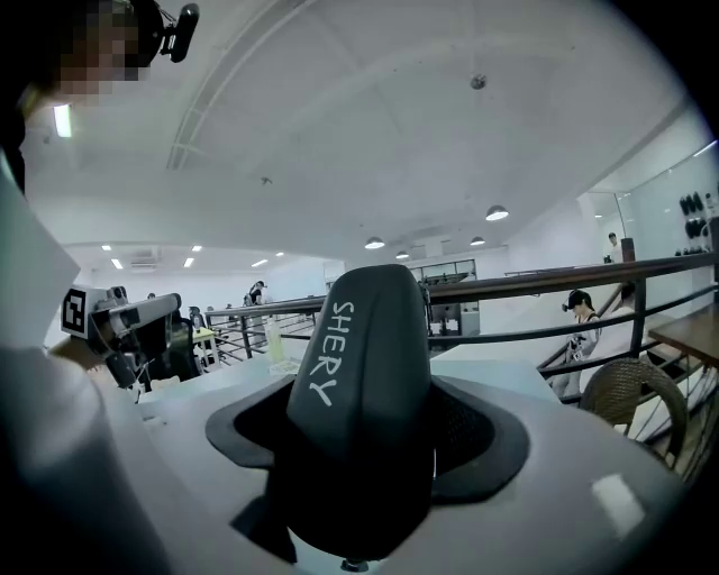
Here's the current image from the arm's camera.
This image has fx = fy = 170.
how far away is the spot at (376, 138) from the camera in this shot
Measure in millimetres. 2439 mm.
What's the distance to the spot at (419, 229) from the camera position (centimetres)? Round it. 670 cm.
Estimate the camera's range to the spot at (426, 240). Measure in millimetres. 6291 mm.
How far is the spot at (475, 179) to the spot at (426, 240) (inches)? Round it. 119 in.
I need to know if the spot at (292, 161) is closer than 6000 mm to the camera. Yes.
